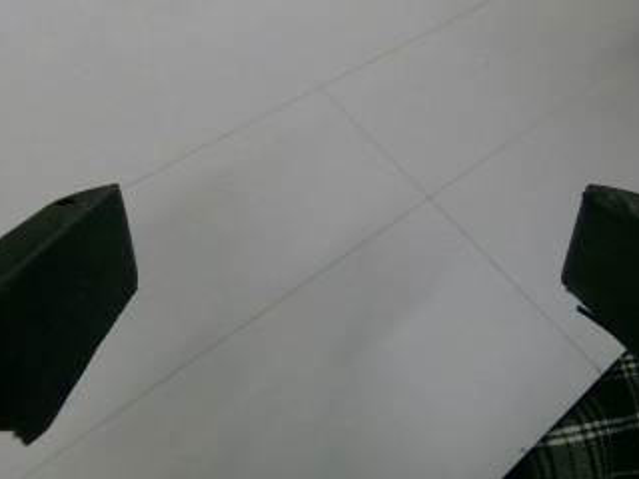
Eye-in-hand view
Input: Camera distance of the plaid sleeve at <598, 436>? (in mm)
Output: Its depth is about 172 mm.
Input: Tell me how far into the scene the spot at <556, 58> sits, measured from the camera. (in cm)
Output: The camera is 27.1 cm from the spot at <556, 58>.
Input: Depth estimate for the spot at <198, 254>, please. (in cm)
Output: That's 20.0 cm.
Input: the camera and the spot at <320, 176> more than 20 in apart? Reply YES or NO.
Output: NO
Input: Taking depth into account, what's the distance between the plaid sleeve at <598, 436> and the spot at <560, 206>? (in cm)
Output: Estimated: 10.9 cm.
